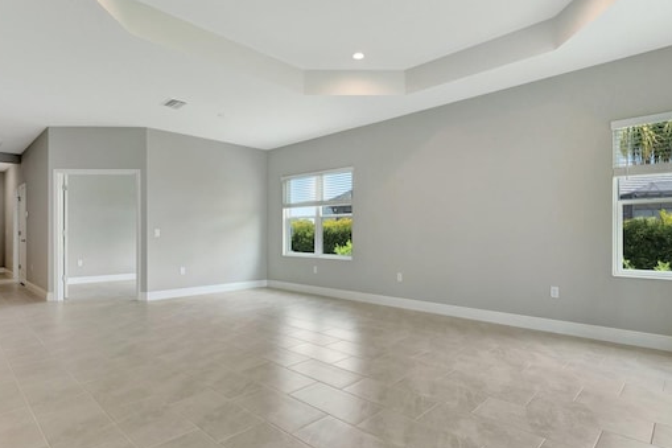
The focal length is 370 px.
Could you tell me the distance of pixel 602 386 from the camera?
2667 millimetres

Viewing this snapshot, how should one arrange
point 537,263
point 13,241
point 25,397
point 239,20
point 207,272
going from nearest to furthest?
point 25,397 → point 239,20 → point 537,263 → point 207,272 → point 13,241

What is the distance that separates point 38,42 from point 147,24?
39.9 inches

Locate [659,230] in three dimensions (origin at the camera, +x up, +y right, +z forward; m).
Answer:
(-0.07, 3.14, 3.58)

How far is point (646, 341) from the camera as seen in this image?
3.50m

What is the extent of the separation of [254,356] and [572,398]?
8.32 ft

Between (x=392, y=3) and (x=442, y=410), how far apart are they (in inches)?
126

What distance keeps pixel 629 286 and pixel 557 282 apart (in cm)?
62

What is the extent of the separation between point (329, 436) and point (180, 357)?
1918 mm

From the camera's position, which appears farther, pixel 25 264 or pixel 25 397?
pixel 25 264

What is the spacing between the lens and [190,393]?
261 cm

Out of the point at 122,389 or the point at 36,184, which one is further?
the point at 36,184

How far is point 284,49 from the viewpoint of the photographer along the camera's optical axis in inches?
161

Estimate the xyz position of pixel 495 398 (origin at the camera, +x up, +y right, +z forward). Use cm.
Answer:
(-120, 110, 249)

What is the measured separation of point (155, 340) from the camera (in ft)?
12.8

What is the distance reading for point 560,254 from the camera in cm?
404

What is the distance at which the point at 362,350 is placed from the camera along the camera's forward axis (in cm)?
351

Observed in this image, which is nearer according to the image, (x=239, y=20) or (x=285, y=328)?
(x=239, y=20)

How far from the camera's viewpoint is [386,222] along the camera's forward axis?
5700mm

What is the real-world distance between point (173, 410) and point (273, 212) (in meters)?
5.50

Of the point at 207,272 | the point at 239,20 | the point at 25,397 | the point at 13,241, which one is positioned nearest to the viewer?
the point at 25,397

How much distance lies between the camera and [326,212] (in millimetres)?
6752

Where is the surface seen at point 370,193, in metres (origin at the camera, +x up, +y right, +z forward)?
(0.47, 0.55, 5.93)
